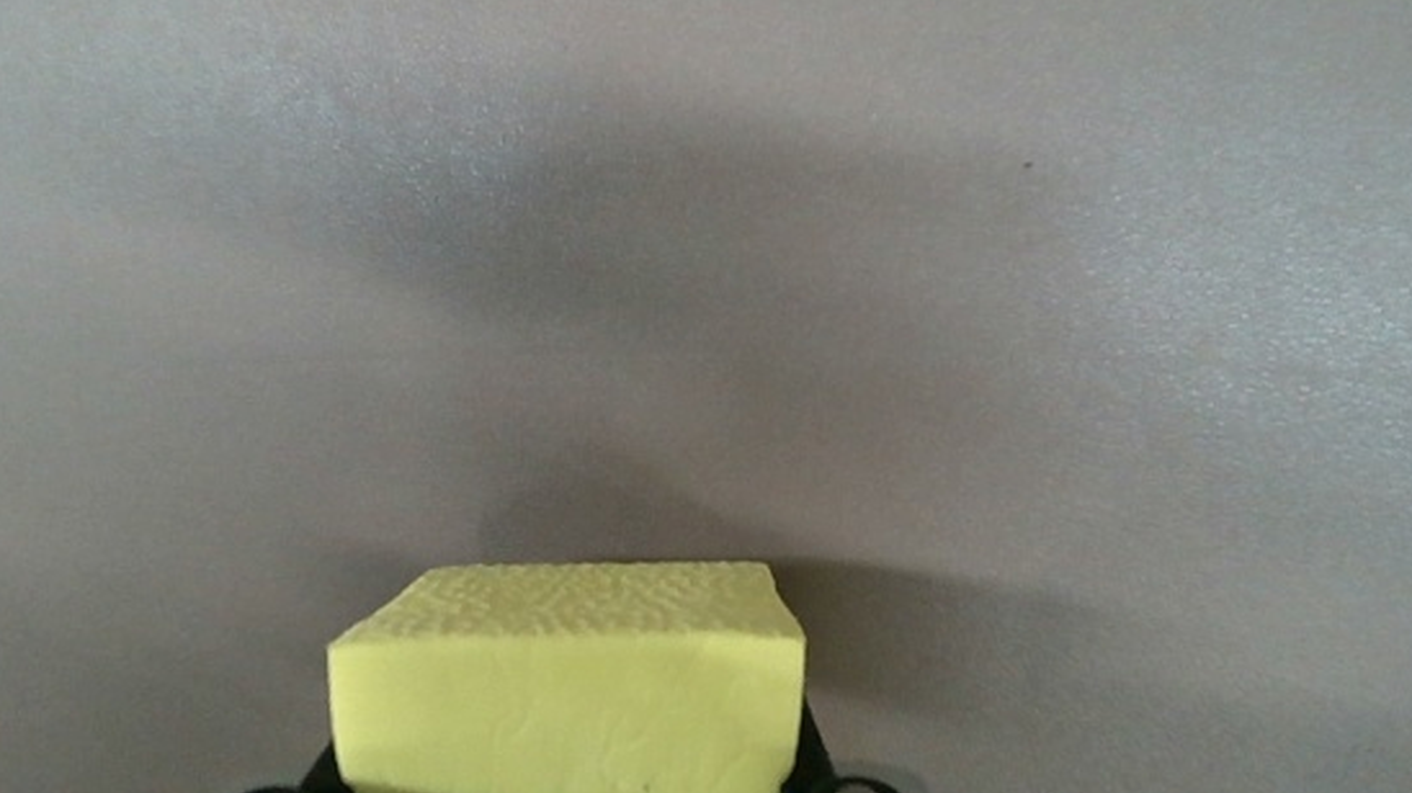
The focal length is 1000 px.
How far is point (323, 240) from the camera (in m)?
0.211
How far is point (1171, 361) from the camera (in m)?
0.169
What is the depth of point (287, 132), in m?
0.211
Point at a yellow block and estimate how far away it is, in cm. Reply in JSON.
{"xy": [562, 737], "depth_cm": 12.2}
